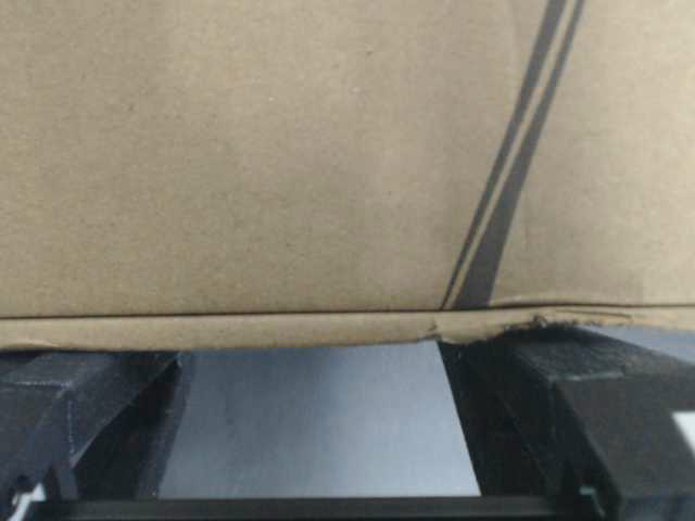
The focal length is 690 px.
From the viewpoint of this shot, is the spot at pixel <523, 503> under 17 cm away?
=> Yes.
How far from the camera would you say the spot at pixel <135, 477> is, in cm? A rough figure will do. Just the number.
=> 12
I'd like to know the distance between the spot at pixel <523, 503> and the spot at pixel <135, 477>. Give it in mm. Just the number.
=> 70
